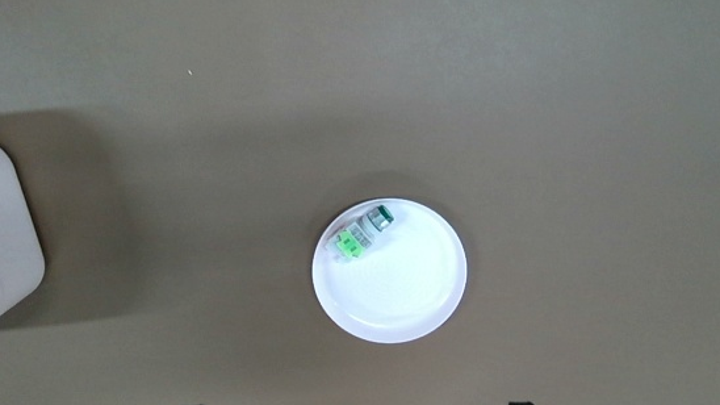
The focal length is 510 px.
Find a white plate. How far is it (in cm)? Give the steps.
Location: (393, 295)
Edges: (313, 270), (465, 270)
Size in pixels = 465 - 313 = 152 px
True size ≈ 18.3 cm
Depth = focal length · true size / size in pixels = 510 · 18.3 / 152 = 61.4 cm
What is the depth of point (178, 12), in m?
0.540
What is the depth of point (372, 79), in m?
0.562
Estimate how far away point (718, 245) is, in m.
0.621
